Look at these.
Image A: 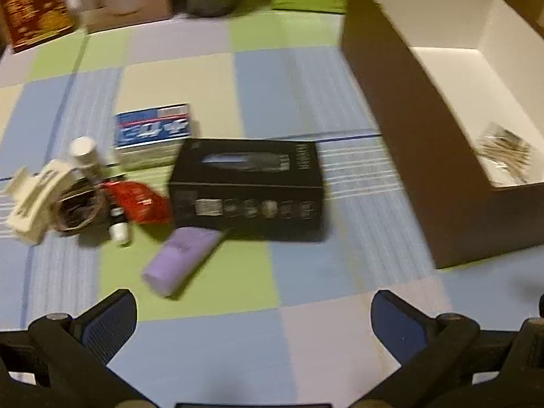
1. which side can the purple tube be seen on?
left
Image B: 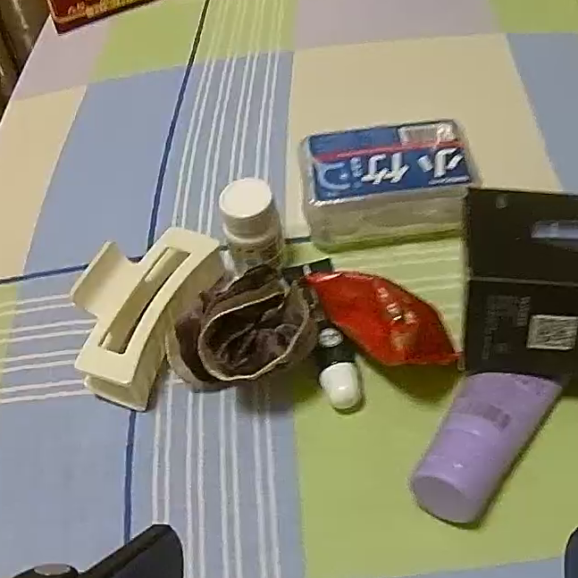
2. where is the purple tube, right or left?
right
